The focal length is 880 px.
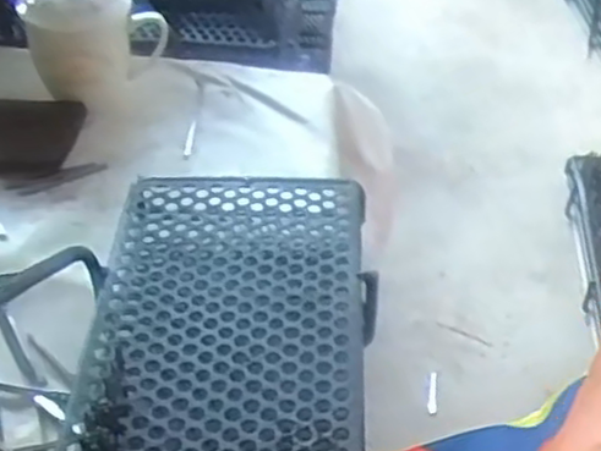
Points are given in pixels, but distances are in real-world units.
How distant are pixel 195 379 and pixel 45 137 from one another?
334mm

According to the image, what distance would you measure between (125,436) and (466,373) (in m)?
0.876

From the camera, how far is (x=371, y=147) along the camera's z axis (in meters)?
0.856

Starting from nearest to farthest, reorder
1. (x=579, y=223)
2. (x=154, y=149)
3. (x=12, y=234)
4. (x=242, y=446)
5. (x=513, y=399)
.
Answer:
(x=242, y=446)
(x=12, y=234)
(x=154, y=149)
(x=513, y=399)
(x=579, y=223)

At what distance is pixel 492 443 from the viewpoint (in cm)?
52.6

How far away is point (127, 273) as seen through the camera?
51.3cm

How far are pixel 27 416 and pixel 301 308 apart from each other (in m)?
0.175

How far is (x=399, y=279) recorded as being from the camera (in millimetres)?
1377

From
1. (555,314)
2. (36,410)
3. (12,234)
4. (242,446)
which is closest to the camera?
(242,446)

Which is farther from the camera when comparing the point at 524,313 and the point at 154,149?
the point at 524,313

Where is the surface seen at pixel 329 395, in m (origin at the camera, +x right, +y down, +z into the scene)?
(0.015, 0.086, 0.443)

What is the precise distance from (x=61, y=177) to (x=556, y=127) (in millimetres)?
1282

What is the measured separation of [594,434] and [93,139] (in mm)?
532

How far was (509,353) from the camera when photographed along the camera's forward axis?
49.61 inches

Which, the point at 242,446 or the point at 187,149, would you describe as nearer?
the point at 242,446

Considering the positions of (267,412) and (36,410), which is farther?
(36,410)

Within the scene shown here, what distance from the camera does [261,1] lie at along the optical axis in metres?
0.889

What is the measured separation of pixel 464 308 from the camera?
1343 millimetres

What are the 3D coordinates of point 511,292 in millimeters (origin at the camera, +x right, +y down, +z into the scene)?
(332, 106, 1373)

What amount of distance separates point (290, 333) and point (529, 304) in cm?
95.5

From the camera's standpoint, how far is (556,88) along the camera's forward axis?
1.835 meters

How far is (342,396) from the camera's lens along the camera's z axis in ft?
1.450

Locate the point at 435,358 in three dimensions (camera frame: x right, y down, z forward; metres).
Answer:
(0.193, 0.191, 1.250)
